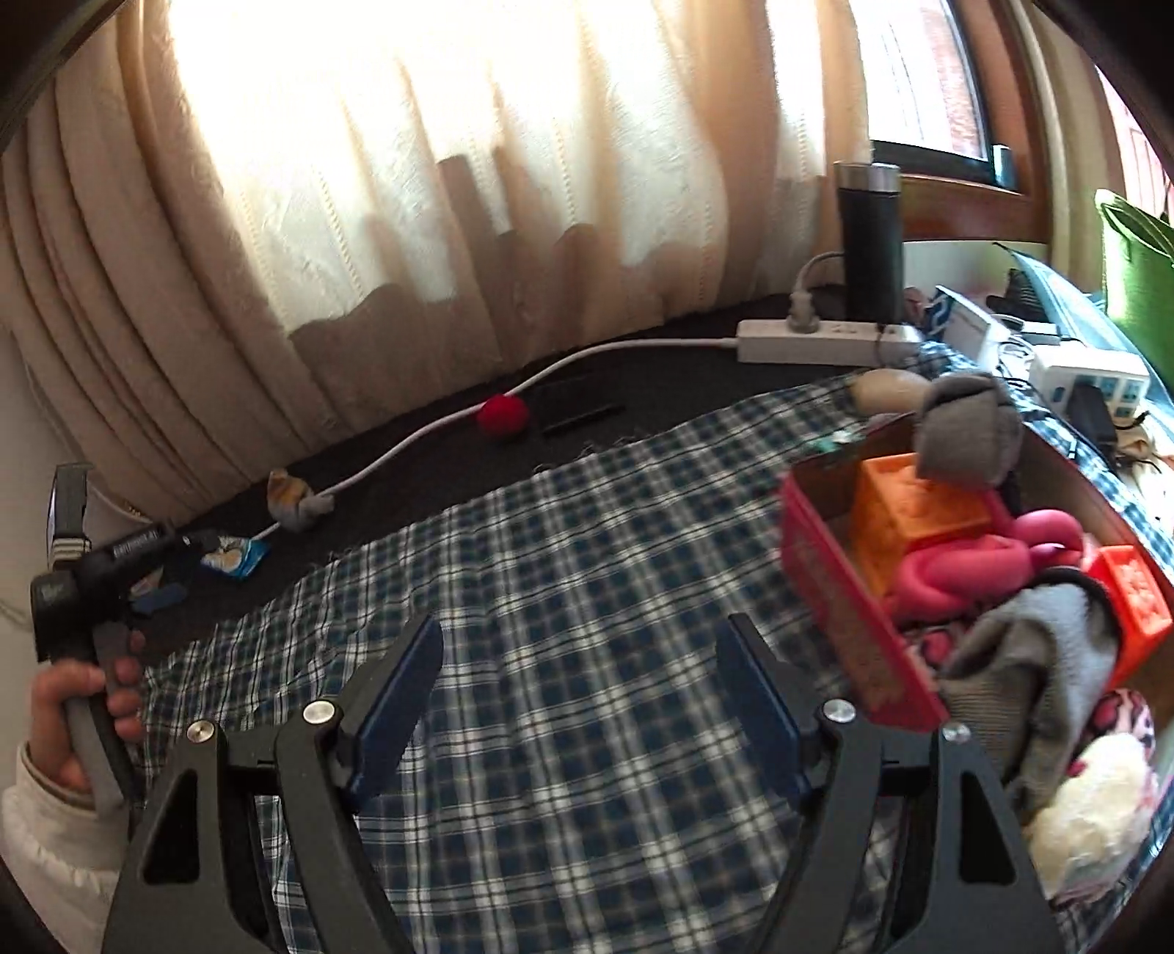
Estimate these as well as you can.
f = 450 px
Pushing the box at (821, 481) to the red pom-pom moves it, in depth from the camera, farther
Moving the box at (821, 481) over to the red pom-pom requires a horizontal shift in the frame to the left.
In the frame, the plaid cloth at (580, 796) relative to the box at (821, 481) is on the left.
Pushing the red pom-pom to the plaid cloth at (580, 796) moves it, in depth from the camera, closer
